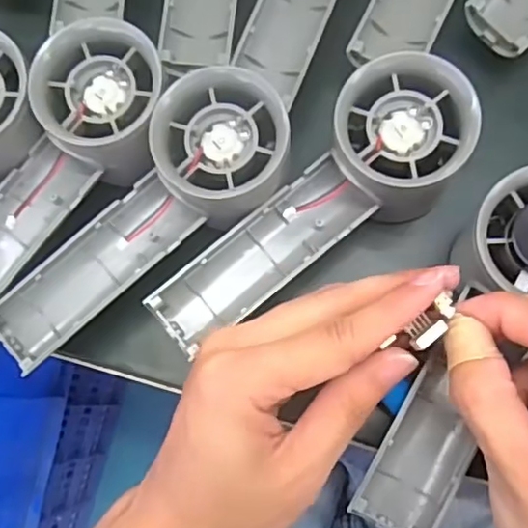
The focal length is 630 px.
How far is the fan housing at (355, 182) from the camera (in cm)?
28.0
